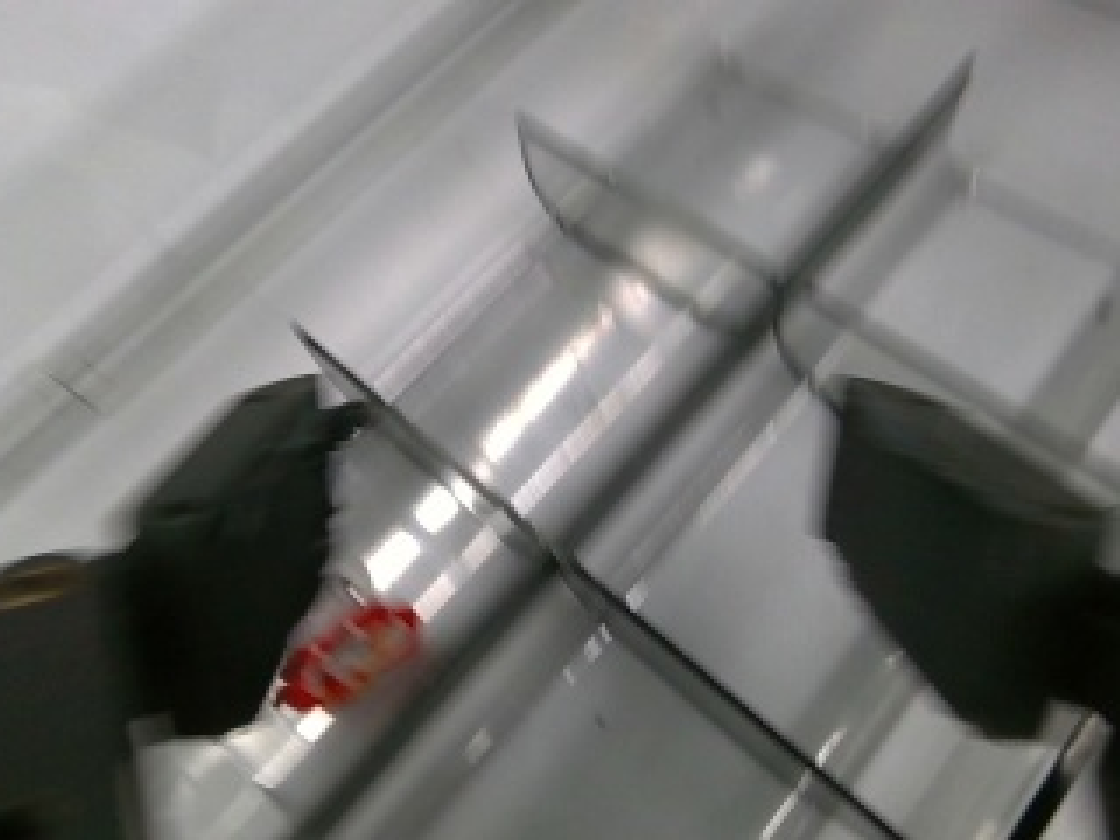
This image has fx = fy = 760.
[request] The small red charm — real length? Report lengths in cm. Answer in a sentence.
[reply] Physically, the small red charm is about 2.6cm in length.
